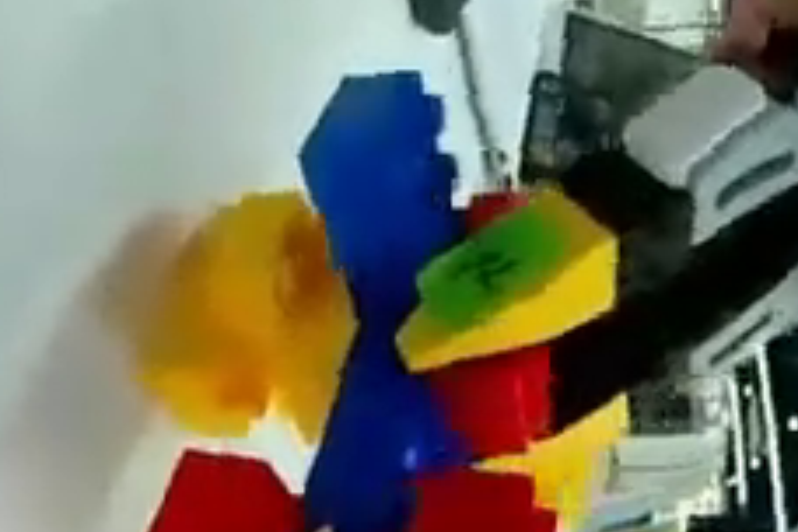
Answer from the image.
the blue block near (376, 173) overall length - 52 mm
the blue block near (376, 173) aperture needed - 28 mm
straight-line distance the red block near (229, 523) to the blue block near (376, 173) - 73 mm
